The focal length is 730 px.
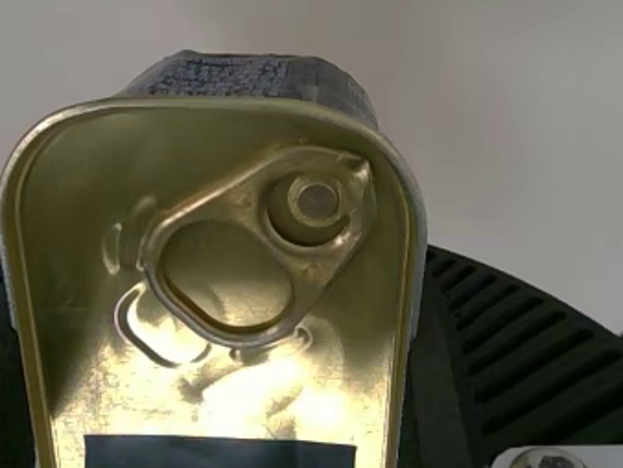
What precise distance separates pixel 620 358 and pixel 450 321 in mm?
21

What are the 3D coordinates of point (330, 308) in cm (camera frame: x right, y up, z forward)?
(0.2, -1.0, 9.7)

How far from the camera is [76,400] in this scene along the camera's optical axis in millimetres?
99

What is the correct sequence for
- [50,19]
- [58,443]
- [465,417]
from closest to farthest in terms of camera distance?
[465,417] < [58,443] < [50,19]

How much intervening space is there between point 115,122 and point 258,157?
18 mm

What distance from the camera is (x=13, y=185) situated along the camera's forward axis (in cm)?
8.9

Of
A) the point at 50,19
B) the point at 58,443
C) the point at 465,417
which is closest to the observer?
the point at 465,417

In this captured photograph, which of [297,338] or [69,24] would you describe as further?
[69,24]

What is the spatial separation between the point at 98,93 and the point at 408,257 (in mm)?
144

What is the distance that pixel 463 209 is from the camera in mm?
216

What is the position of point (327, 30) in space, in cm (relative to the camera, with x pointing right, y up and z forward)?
(0.4, 5.7, 20.3)

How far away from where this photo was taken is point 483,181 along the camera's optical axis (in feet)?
0.701

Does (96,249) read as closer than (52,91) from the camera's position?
Yes

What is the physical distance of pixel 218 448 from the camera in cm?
10.1

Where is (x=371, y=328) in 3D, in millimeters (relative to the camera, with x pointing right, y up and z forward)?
(8, -13, 97)

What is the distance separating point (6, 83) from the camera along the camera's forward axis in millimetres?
208

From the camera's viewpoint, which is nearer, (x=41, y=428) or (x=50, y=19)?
(x=41, y=428)

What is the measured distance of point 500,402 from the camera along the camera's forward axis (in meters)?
0.082

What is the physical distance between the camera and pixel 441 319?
0.318 feet

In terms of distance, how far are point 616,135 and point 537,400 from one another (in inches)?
5.85

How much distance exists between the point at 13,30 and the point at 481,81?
5.32 inches

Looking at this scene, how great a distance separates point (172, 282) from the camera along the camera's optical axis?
0.094 m

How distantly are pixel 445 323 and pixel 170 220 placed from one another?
3.8 cm
